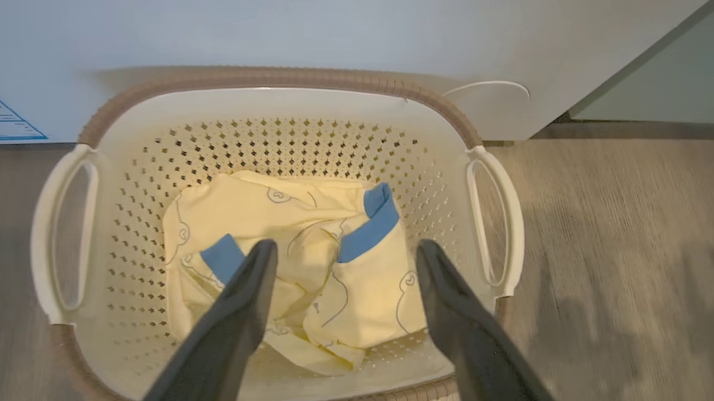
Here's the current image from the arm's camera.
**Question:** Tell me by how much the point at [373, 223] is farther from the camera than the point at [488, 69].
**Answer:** ~48 mm.

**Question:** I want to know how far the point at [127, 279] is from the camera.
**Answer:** ~280 mm.

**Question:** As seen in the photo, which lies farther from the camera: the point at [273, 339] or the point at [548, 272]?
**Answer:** The point at [548, 272].

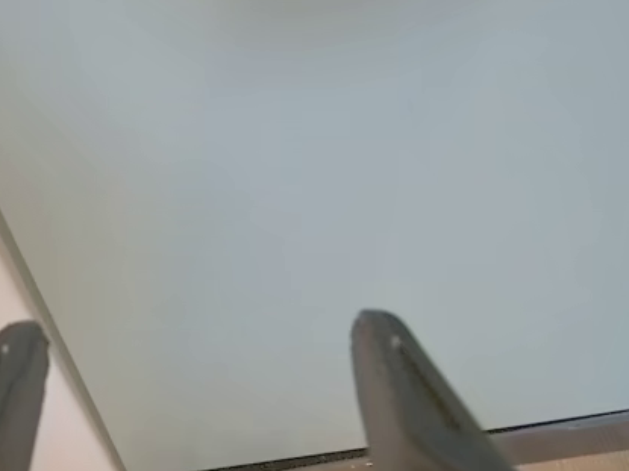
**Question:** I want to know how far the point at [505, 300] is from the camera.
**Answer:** ~454 mm.

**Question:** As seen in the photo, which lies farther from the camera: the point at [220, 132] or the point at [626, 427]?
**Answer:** The point at [626, 427].

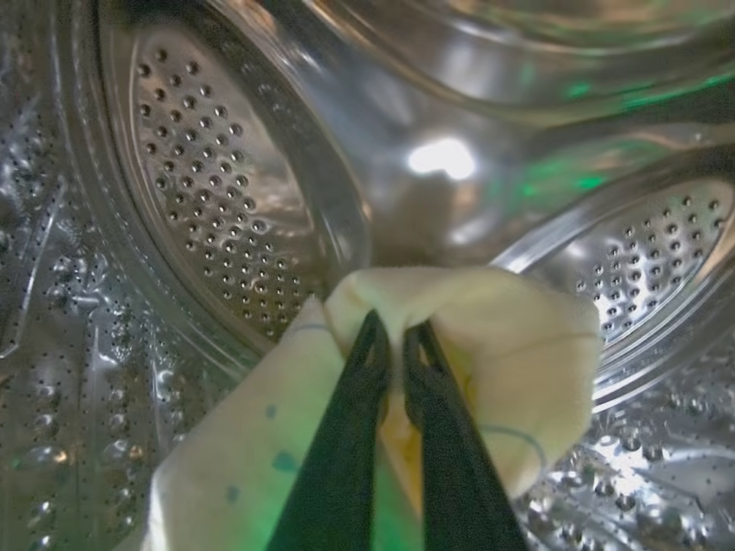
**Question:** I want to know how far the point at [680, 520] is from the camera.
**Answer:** ~208 mm.

